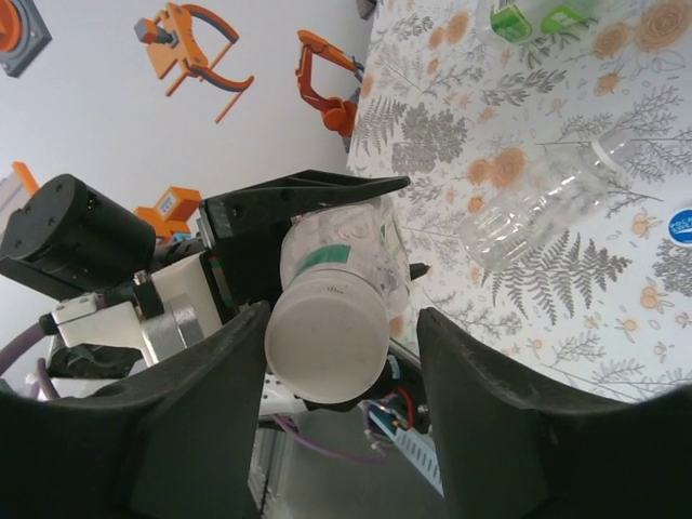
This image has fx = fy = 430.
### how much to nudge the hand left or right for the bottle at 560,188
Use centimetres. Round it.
20 centimetres to the right.

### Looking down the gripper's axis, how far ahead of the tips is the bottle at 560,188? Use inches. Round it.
9 inches.

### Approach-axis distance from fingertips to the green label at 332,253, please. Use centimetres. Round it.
3 centimetres.

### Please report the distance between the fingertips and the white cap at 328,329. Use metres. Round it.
0.02 metres.

